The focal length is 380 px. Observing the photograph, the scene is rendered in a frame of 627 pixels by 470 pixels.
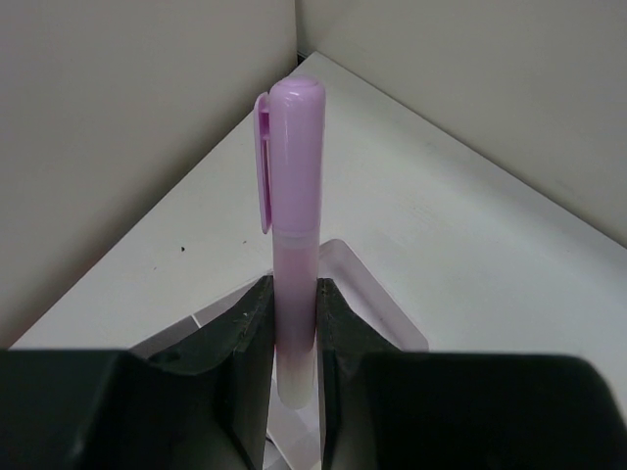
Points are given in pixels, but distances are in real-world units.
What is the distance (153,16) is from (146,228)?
16.9cm

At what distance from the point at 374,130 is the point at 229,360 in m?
0.324

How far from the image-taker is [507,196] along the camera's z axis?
13.02 inches

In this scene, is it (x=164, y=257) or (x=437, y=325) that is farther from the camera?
(x=164, y=257)

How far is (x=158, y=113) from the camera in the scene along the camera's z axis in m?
0.302

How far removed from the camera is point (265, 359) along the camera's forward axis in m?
0.105

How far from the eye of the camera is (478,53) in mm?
270

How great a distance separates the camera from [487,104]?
0.979 feet

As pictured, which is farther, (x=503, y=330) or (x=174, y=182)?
(x=174, y=182)

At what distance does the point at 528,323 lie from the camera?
0.296 meters

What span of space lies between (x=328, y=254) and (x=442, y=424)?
248 mm

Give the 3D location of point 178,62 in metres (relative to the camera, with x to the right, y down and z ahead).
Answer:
(-0.099, -0.135, 0.287)

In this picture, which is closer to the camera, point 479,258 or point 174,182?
point 479,258

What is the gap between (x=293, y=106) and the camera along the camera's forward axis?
82mm

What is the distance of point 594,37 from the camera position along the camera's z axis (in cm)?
21.4

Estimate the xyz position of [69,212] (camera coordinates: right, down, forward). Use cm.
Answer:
(-18.5, -2.2, 29.2)

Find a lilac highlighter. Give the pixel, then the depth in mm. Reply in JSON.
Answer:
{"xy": [293, 176], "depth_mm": 89}

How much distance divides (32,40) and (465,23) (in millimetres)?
263
